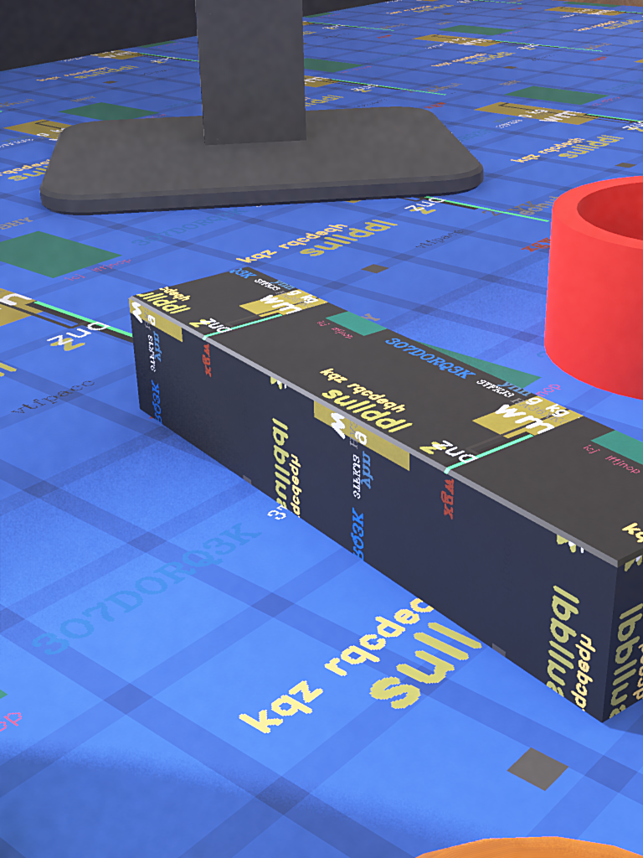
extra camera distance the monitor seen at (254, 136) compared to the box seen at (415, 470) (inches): 15.3
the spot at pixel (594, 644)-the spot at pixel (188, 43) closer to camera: spot at pixel (594, 644)
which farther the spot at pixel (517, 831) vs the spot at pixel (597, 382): spot at pixel (597, 382)
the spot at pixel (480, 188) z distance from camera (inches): 23.6
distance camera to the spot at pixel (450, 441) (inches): 10.6
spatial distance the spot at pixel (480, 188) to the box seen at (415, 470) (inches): 14.2
